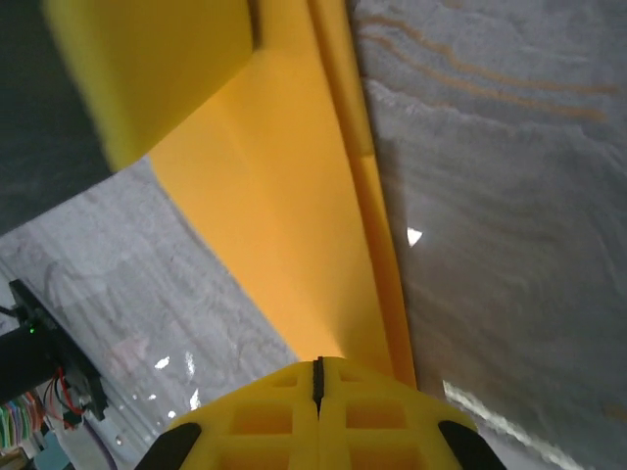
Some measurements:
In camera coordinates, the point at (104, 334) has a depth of 11 inches.
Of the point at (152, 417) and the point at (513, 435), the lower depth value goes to the point at (513, 435).
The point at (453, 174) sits 3 inches from the camera.
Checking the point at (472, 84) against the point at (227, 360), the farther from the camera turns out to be the point at (227, 360).
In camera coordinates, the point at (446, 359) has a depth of 3 inches.
